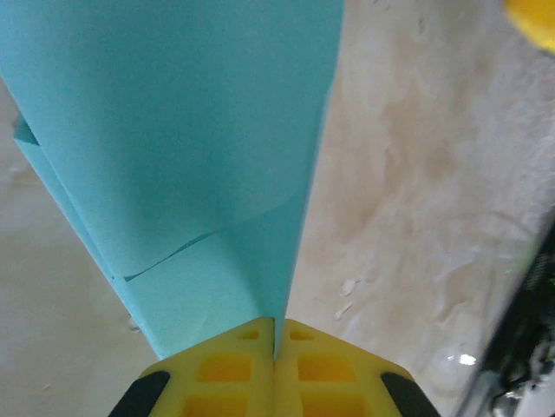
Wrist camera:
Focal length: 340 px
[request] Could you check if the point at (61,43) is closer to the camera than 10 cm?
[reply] yes
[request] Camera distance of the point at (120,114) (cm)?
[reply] Depth: 7.7 cm.
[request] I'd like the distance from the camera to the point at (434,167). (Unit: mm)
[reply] The point at (434,167) sits about 173 mm away.
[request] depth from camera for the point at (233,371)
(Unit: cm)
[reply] It's 7.3 cm away.
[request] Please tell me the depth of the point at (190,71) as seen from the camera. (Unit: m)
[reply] Maybe 0.085 m.
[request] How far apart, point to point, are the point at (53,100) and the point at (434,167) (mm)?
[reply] It's about 164 mm.
